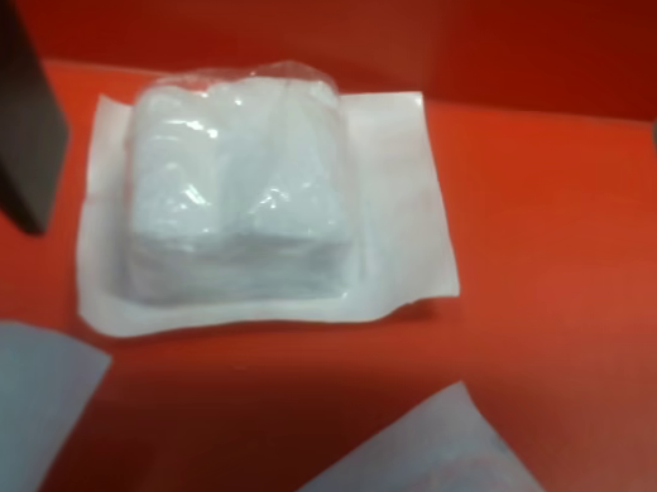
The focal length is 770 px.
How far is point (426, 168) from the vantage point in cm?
19.6

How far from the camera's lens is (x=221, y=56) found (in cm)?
21.2

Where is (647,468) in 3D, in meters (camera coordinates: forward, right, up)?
(0.160, 0.066, -0.046)

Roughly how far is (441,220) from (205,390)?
0.068 m

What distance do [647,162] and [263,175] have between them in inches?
4.12

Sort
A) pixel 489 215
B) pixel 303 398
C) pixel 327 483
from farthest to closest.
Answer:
1. pixel 489 215
2. pixel 303 398
3. pixel 327 483

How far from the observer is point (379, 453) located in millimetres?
148

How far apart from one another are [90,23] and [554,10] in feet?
0.394

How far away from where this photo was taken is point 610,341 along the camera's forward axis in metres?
0.175

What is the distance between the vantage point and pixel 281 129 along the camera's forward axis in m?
0.174

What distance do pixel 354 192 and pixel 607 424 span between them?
0.249 feet

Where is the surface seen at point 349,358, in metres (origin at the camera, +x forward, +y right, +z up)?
(0.172, 0.005, -0.025)

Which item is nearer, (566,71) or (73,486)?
(73,486)

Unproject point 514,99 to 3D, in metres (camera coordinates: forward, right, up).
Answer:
(0.211, 0.051, 0.040)

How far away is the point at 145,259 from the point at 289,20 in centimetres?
7.5

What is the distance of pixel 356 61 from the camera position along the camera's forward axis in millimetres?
207

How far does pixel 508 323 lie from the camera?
0.177 meters

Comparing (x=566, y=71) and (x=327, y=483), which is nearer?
(x=327, y=483)

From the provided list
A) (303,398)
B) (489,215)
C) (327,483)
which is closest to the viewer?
(327,483)

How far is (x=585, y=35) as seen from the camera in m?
0.191

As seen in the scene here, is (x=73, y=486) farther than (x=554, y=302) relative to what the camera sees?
No

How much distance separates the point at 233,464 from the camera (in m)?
0.158
